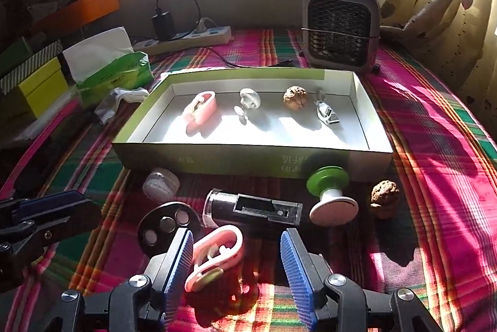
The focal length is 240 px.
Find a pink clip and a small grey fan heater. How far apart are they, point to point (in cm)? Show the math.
Pink clip: pixel (222, 258), depth: about 13.8 cm
Small grey fan heater: pixel (341, 17), depth: about 25.7 cm
Gap in the image plane: about 31.1 cm
Depth gap = 25.7 - 13.8 = 11.9 cm
Distance = sqrt(gap in the image plane^2 + depth gap^2) = sqrt(31.1^2 + 11.9^2) = 33.3 cm
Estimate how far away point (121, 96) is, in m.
0.289
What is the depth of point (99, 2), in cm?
45.0
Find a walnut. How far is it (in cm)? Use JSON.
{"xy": [295, 96], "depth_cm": 24.0}
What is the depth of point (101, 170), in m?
0.234
